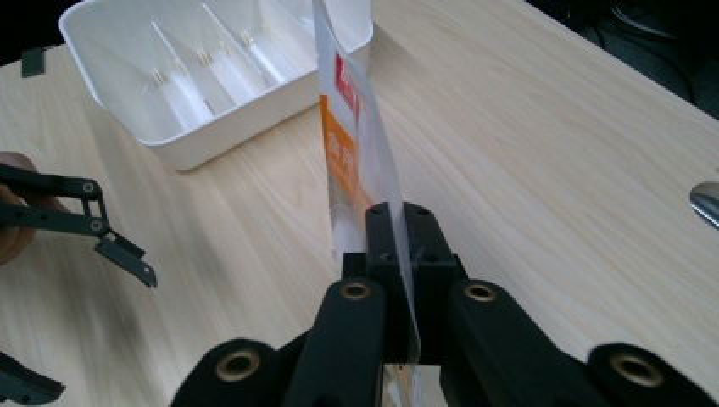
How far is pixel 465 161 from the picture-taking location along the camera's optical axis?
32.5cm

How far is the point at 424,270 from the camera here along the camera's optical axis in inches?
3.04

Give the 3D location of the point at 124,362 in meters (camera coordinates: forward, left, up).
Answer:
(0.255, 0.163, -0.111)

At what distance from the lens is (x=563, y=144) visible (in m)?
0.33

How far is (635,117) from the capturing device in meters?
0.34

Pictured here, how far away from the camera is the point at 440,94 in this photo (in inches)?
14.43

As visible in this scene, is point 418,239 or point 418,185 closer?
point 418,239

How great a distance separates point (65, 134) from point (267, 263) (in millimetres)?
255

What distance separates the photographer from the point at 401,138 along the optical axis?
1.119 ft

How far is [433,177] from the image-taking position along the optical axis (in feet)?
1.05

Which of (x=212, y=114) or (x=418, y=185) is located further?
(x=212, y=114)

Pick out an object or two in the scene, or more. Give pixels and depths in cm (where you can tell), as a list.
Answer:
- pouch (350, 144)
- tray (212, 77): 38.5 cm

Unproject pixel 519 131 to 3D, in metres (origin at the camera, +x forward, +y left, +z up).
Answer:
(0.339, -0.148, 0.066)

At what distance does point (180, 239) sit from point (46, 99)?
24.4 centimetres

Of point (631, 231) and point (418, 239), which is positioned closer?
point (418, 239)

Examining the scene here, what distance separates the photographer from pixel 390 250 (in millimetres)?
83

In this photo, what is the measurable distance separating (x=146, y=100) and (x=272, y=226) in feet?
0.65

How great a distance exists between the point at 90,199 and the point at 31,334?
13.7 centimetres
